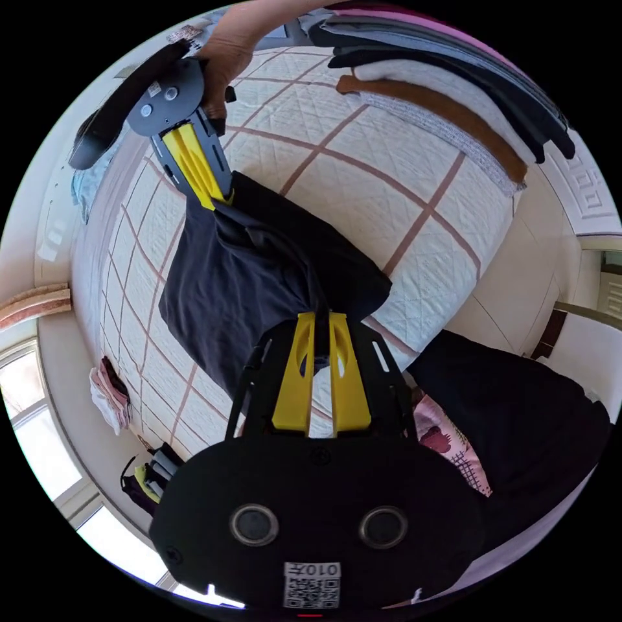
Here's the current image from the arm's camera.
[request] Which is nearer in depth, the point at (x=186, y=346) or the point at (x=252, y=303)?
1: the point at (x=186, y=346)
2: the point at (x=252, y=303)
[reply] 2
[request] how far away is the point at (x=364, y=276) from the camera in this shot
1: 7.4 cm
2: 15.1 cm
3: 21.7 cm
4: 10.6 cm
[reply] 3
[request] Tell me the distance from the viewpoint to the point at (x=328, y=241).
1: 11.1 cm
2: 22.4 cm
3: 5.5 cm
[reply] 2
[request] which one closer to camera, the point at (x=214, y=308) or the point at (x=306, y=210)?
1: the point at (x=306, y=210)
2: the point at (x=214, y=308)
[reply] 1
[request] What's the depth of the point at (x=219, y=287) in this frame?
1: 14.4 cm
2: 25.9 cm
[reply] 2
